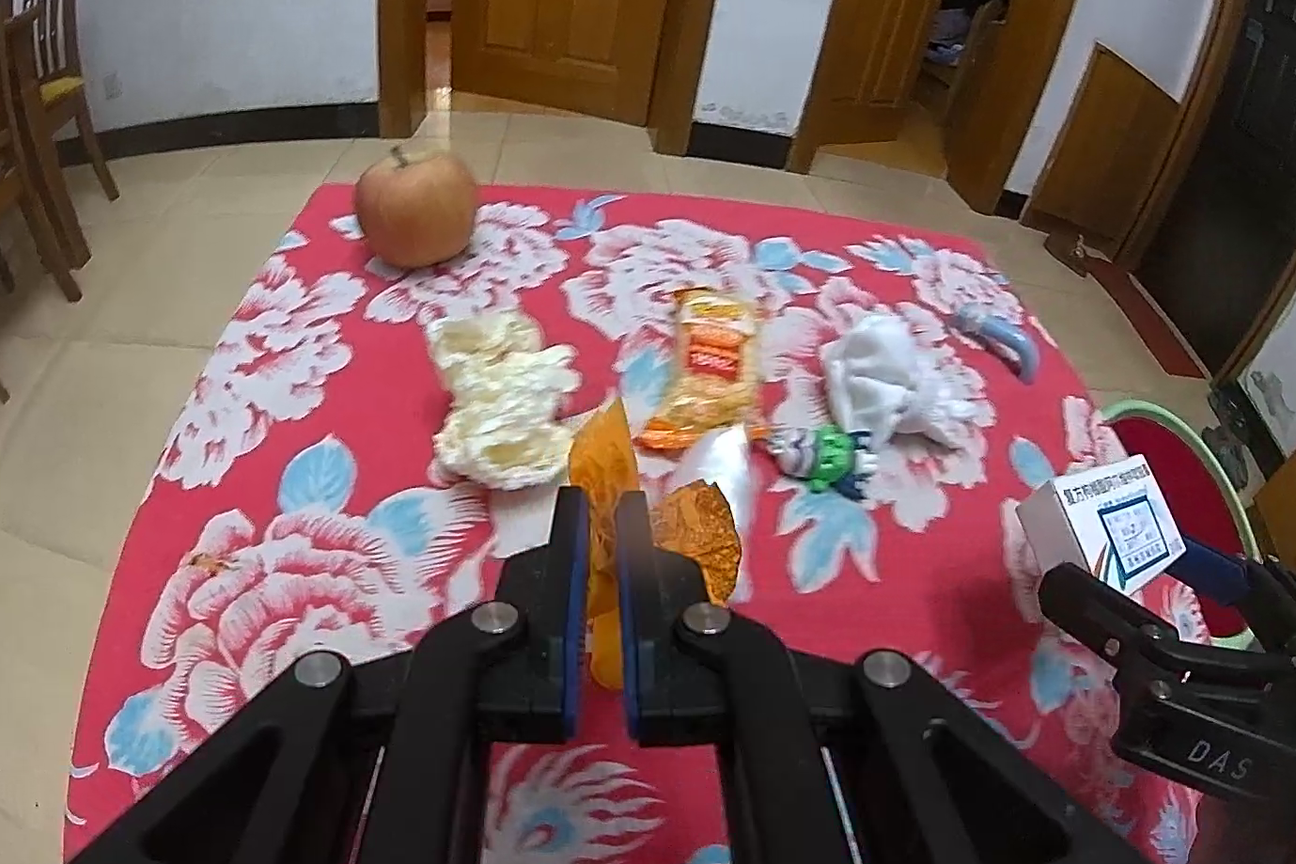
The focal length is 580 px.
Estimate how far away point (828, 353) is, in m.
0.268
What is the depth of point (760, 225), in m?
0.395
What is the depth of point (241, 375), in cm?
23.8
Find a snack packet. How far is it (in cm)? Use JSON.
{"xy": [711, 390], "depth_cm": 24.3}
